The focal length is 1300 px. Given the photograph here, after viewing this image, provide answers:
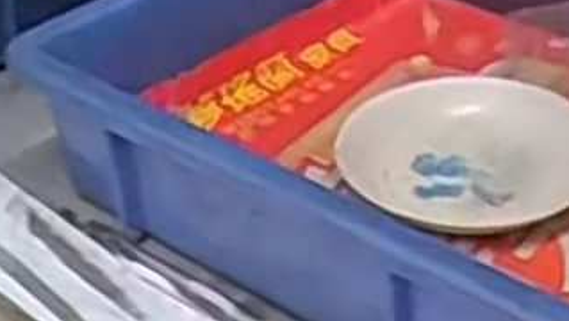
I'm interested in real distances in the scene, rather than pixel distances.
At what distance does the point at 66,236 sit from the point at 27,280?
2.9 centimetres

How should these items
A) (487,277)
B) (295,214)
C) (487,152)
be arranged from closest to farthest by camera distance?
(487,277) < (295,214) < (487,152)

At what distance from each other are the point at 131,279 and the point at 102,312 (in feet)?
0.07

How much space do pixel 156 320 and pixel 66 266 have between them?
0.05 metres

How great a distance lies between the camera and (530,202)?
0.55 m

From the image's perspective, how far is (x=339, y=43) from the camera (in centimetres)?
68.1

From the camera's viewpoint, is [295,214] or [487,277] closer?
[487,277]

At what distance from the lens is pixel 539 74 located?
640 mm

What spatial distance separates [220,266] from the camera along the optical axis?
53.6 cm

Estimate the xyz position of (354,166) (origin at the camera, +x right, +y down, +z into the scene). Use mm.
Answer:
(30, 3, 563)

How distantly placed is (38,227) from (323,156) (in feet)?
0.44

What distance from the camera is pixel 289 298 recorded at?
0.51 metres

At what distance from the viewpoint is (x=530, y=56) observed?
64.6cm

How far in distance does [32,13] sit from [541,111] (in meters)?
0.26

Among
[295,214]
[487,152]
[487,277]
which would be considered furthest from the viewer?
[487,152]

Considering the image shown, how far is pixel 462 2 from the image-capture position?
707mm

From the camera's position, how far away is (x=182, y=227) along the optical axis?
54.0 cm

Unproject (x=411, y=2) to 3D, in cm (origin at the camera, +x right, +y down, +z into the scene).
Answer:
(7.0, -8.7, 71.1)

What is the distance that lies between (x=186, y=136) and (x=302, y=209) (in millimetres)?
59

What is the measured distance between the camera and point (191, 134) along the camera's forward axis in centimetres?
48.8

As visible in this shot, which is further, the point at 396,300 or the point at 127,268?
the point at 127,268

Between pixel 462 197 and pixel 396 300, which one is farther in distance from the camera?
pixel 462 197

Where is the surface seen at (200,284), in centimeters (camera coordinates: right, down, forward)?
(-3.4, 5.1, 53.3)
